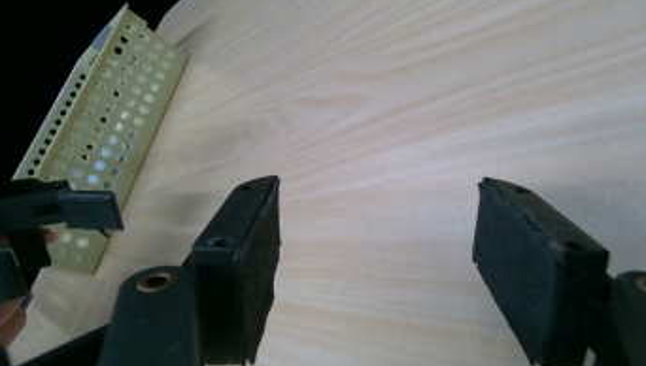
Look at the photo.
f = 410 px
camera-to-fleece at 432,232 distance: No fleece visible
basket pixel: 99,129
